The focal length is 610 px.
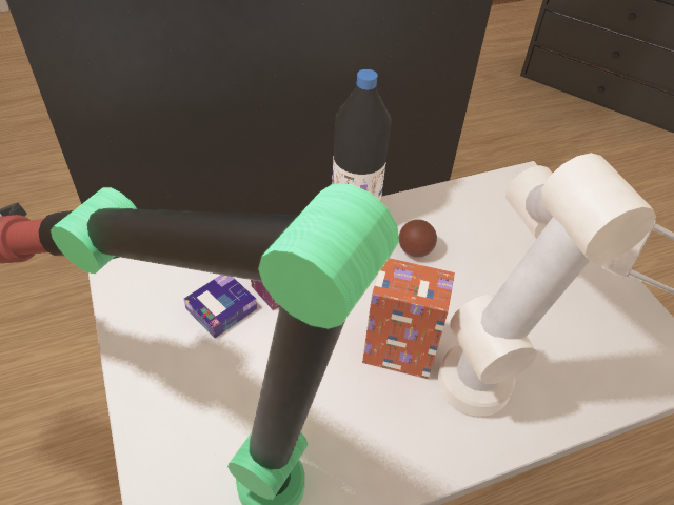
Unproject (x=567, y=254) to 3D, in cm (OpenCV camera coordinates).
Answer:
(25.8, 0.2, 68.9)

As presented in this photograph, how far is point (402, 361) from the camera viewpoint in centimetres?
90.7

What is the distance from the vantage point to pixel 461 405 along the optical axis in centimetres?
87.6

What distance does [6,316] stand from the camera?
1745mm

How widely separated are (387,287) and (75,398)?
1.116 meters

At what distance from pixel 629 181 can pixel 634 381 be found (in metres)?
1.525

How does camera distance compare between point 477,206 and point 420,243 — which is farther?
point 477,206

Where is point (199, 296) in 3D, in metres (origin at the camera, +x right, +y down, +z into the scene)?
(-0.218, 0.069, 0.974)

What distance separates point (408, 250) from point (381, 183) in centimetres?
12.4

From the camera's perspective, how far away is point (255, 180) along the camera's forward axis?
56.13 inches

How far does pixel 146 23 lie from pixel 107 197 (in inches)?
20.88

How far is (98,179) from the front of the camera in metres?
1.269

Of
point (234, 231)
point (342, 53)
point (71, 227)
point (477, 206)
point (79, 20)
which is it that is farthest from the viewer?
point (342, 53)

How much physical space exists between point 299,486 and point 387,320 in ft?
0.797

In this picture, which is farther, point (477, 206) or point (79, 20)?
point (477, 206)

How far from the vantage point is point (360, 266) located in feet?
1.257

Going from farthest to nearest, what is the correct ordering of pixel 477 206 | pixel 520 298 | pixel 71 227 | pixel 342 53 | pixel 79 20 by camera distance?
pixel 342 53
pixel 477 206
pixel 79 20
pixel 520 298
pixel 71 227

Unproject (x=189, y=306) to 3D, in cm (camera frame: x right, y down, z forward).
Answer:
(-23.3, 8.6, 97.0)

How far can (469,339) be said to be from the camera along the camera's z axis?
812mm

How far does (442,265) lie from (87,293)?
118.0 centimetres

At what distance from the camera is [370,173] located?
0.996 m

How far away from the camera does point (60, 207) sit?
6.694 feet
